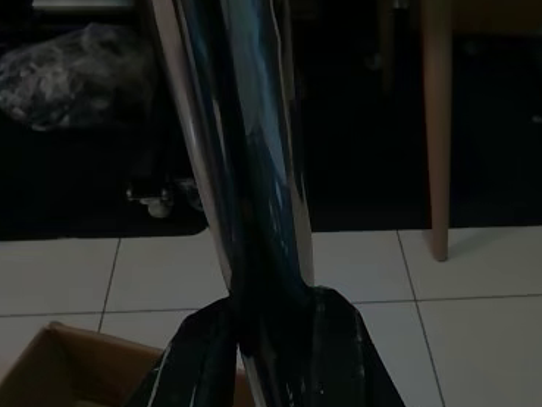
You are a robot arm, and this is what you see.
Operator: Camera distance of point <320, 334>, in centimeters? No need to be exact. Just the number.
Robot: 9
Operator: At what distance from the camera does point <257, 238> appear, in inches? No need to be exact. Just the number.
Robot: 4
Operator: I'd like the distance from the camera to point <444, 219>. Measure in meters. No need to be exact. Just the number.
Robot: 1.00
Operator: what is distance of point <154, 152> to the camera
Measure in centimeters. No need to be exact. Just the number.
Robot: 116
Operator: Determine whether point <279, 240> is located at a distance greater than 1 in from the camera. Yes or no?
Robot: yes
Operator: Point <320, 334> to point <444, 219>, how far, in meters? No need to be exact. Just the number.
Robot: 0.96
